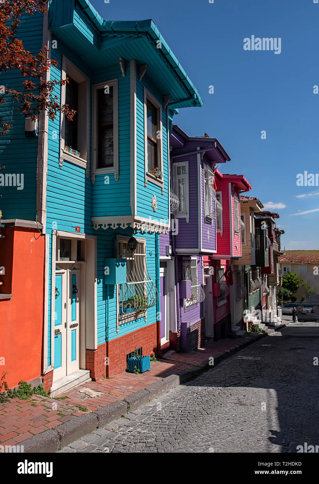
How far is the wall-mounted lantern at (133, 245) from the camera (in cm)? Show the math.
Edges: (132, 236), (132, 251)
Real size ≈ 38.7 cm
Size in pixels = 251 − 236 = 15 px
Focal length ≈ 330 px
Depth = focal length × real size / size in pixels = 330 × 38.7 / 15 = 851.4 cm
